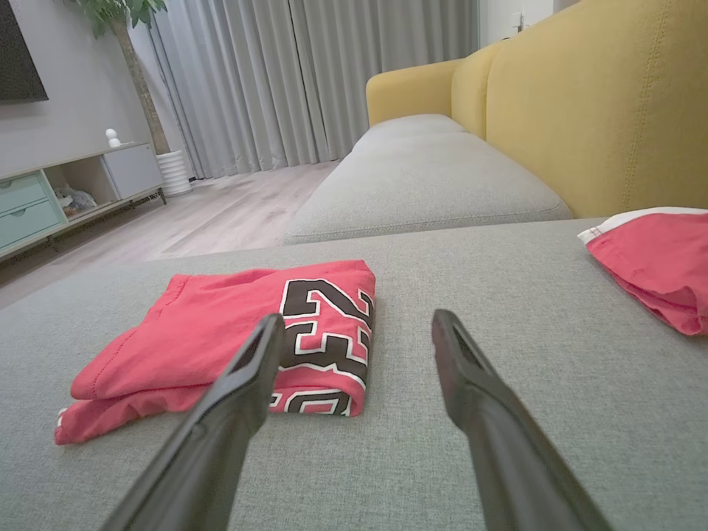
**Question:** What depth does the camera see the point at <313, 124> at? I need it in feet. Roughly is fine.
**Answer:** ~12 ft.

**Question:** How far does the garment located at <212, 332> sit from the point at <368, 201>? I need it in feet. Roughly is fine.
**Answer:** ~2 ft.

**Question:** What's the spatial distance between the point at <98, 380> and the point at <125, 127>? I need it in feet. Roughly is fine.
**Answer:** ~12 ft.

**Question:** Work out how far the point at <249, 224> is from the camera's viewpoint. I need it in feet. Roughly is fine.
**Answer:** ~7 ft.

